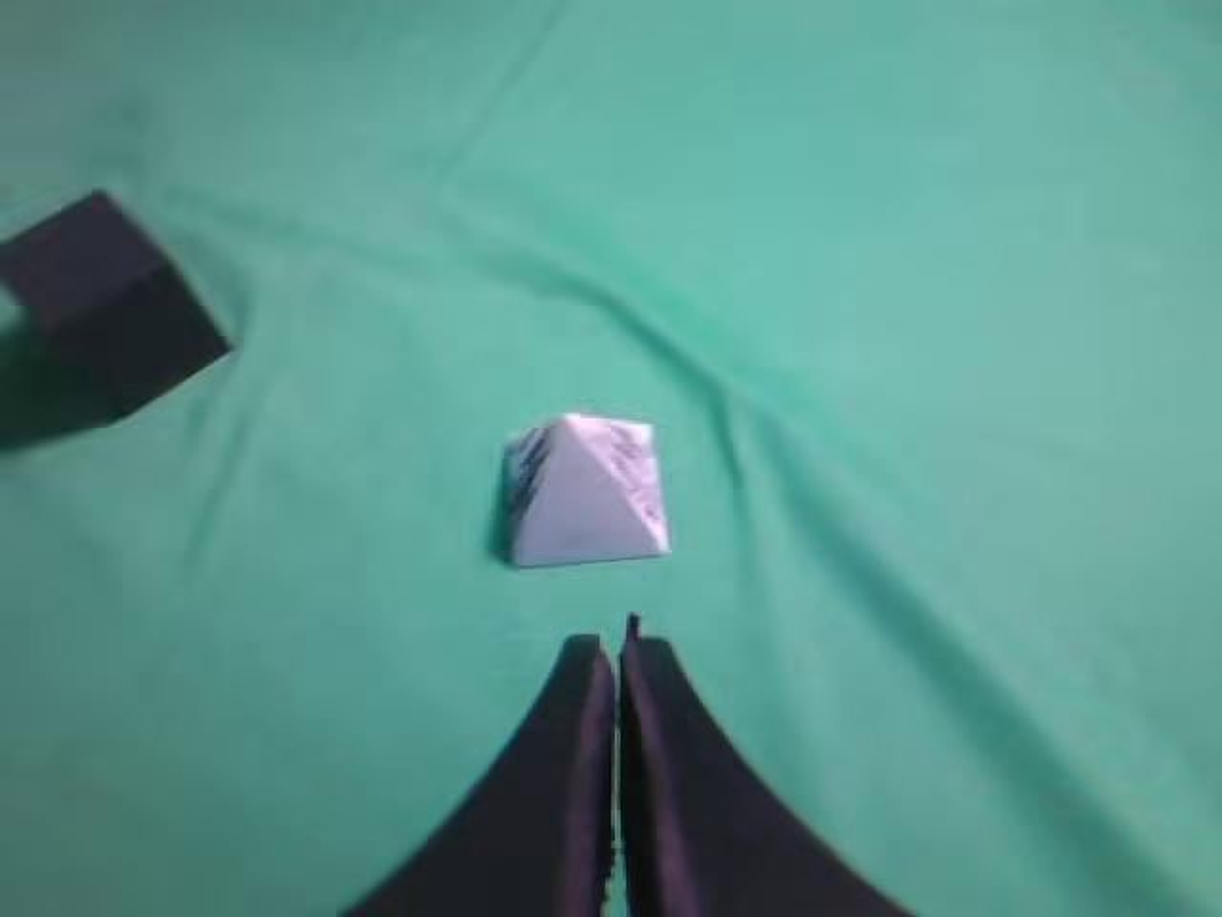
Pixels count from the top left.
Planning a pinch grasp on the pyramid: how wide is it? approximately 2.6 in
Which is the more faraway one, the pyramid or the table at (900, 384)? the table
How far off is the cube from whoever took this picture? approximately 14.2 in
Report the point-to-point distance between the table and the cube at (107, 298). approximately 12.5 in
